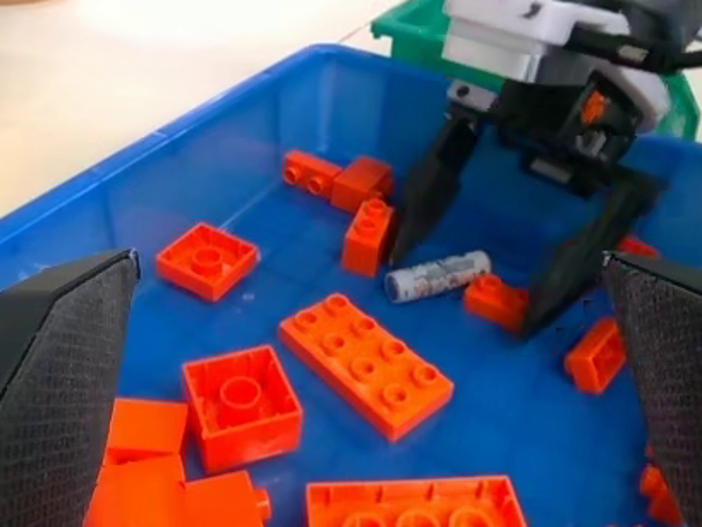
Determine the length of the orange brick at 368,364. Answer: 0.058 m, roughly.
